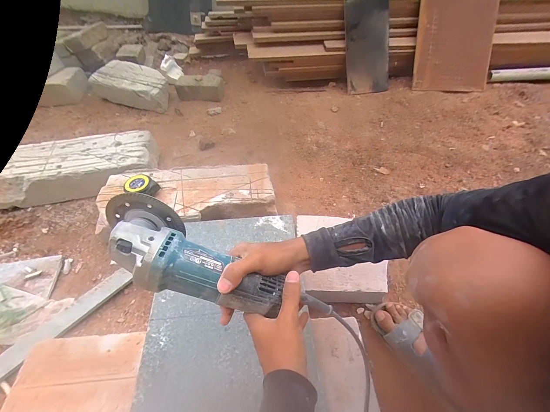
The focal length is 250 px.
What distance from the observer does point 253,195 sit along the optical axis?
667mm

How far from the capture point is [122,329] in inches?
21.59

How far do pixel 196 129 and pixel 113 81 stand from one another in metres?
0.47

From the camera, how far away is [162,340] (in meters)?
0.45

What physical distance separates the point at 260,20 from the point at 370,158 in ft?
3.54

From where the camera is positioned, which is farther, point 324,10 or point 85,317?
point 324,10

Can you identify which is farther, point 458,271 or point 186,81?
point 186,81

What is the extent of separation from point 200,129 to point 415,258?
1045 millimetres

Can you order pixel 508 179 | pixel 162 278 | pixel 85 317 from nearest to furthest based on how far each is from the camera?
pixel 162 278
pixel 85 317
pixel 508 179

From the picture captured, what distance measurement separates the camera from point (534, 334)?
0.18 m

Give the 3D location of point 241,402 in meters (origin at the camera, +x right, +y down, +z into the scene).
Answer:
(-0.053, 0.311, 0.393)

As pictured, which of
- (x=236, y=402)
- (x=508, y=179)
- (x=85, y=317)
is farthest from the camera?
(x=508, y=179)

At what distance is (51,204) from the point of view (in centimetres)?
75.4

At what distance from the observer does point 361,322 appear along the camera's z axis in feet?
1.86

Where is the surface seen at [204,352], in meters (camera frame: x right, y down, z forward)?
(-0.123, 0.257, 0.434)

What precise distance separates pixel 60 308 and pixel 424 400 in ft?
2.57

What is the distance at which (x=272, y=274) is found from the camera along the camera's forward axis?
1.050 ft

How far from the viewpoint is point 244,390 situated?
40.1 centimetres

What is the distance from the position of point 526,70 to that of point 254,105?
5.131 ft

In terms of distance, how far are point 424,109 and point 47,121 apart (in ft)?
5.85

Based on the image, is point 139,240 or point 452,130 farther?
point 452,130

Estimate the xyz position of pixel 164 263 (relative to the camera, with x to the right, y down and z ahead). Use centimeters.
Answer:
(-12.5, 6.5, 27.9)

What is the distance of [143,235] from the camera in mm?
292
